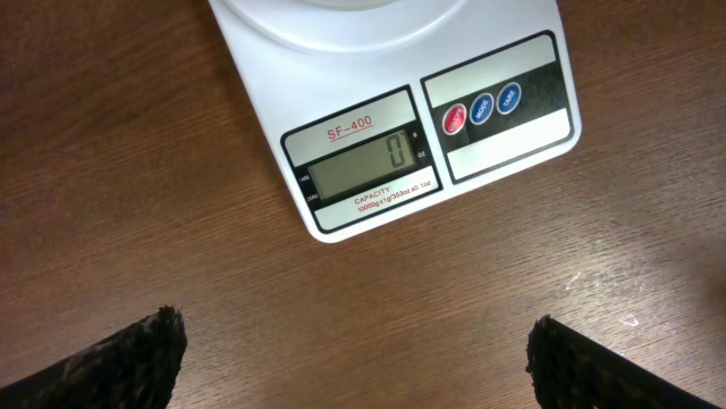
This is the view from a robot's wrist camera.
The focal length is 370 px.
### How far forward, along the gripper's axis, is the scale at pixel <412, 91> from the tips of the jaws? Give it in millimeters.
114 mm in the pointing direction.

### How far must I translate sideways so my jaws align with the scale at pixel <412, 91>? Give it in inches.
1.0 in to the right, more or less.

